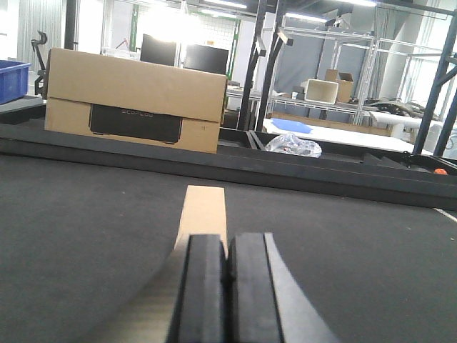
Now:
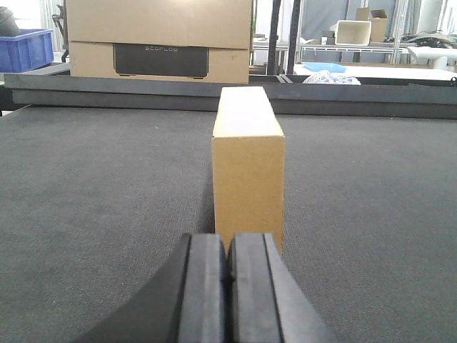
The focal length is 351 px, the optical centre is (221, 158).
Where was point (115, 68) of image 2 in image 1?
[90, 126]
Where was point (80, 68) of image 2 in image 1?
[55, 122]
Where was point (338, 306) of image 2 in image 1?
out of view
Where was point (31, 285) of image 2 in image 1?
out of view
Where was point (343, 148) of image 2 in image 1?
[295, 231]
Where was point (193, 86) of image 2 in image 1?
[164, 150]
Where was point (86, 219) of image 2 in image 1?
[43, 306]
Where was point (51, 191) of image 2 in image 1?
[11, 268]
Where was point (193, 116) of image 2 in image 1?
[160, 180]
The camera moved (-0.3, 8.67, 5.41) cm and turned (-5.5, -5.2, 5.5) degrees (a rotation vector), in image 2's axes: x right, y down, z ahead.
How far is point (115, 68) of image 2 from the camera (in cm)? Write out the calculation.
In image 1: (90, 126)
Lens distortion: small
With the camera's turn undone = (90, 126) rotated by (5.5, 5.2, -5.5) degrees = (120, 104)
Shift in y = 104 - 68 = 36 px
Pixels from centre = 104 - 158 = -54 px
Depth = (focal length × move down - pixels from centre × move ahead) / shift = (351 × 8.67 - (-54) × 5.41) / 36 = (3043.17 - (-292.14)) / 36 = 3335.31 / 36 = 92.6 cm
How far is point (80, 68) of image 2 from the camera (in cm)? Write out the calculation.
In image 1: (55, 122)
Lens distortion: small
With the camera's turn undone = (55, 122) rotated by (5.5, 5.2, -5.5) degrees = (87, 104)
Shift in y = 104 - 68 = 36 px
Pixels from centre = 104 - 158 = -54 px
Depth = (focal length × move down - pixels from centre × move ahead) / shift = (351 × 8.67 - (-54) × 5.41) / 36 = (3043.17 - (-292.14)) / 36 = 3335.31 / 36 = 92.6 cm
